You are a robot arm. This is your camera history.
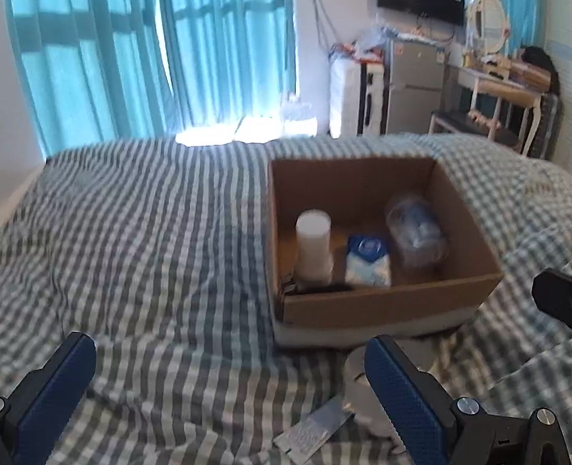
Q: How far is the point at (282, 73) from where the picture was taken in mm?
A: 2233 millimetres
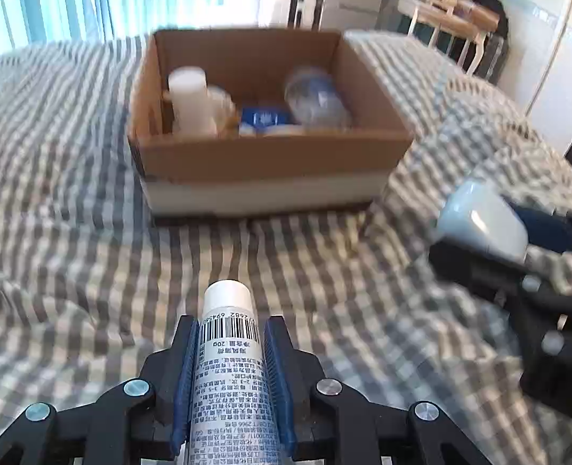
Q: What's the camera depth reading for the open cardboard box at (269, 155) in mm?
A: 229 millimetres
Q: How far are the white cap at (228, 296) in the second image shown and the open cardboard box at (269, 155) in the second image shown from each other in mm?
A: 135 millimetres
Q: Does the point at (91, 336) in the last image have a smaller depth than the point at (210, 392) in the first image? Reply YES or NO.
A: YES
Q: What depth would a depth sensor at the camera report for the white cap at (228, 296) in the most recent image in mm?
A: 119 millimetres
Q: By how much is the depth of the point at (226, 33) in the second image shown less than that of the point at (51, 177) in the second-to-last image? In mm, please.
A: 230 millimetres
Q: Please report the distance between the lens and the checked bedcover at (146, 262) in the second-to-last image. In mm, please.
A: 372 millimetres
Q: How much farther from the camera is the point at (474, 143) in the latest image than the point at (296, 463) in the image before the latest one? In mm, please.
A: 116 millimetres
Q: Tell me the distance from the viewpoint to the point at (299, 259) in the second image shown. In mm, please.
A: 283 millimetres
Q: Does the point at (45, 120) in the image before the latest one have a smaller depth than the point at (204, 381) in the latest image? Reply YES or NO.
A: NO
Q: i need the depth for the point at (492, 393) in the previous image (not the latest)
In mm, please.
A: 233 millimetres
